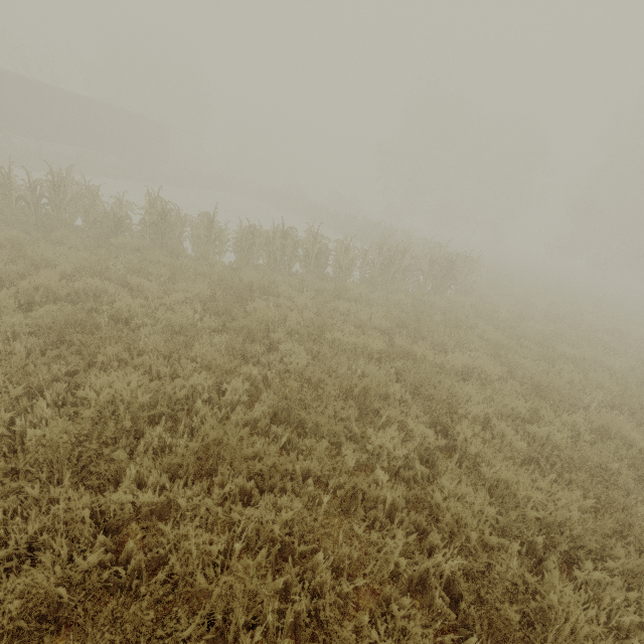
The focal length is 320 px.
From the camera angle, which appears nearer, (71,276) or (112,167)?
(71,276)

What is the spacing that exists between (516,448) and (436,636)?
113 inches

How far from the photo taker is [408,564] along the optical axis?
276 cm

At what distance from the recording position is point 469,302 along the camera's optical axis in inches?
497

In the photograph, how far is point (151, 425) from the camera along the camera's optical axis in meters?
3.69

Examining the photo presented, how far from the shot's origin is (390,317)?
806 cm

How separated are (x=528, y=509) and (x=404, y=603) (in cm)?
183

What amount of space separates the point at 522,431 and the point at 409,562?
138 inches

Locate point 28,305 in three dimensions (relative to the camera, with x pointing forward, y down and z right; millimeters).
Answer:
(5586, -288, -5088)

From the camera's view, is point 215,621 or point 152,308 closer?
point 215,621

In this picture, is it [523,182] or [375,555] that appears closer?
[375,555]

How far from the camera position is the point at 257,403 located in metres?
4.68

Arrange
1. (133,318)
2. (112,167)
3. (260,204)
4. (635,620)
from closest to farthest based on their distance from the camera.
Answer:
(635,620) < (133,318) < (112,167) < (260,204)

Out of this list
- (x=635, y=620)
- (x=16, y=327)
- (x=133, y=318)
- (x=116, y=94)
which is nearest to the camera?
(x=635, y=620)

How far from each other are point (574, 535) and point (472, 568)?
4.43 feet

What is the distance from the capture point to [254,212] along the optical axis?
29125 mm

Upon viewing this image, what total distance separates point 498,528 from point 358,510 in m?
1.63

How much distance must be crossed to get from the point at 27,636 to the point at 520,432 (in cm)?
596

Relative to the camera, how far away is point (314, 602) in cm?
245
